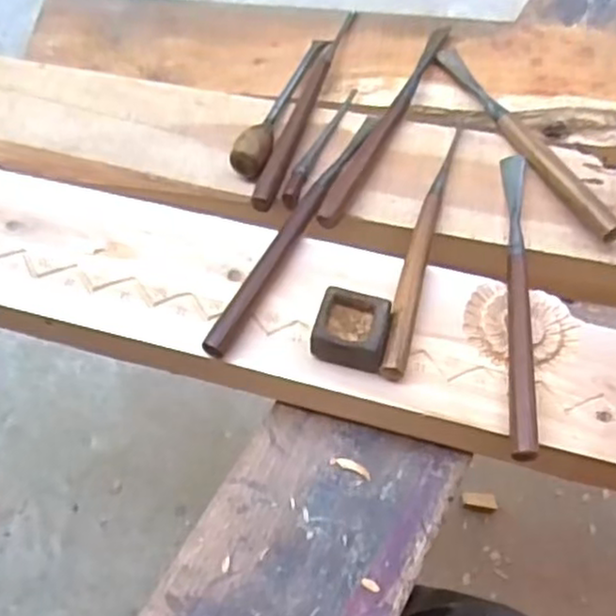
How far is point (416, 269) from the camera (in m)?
0.524
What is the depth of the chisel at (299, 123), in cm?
60.3
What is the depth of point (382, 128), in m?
0.586
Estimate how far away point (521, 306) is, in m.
0.504
